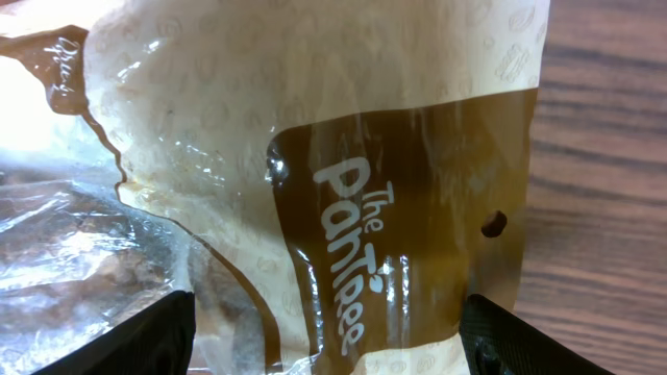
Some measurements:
camera view, up or down, to get the fingers pointed at the packet at pixel <316, 121> Answer: Up
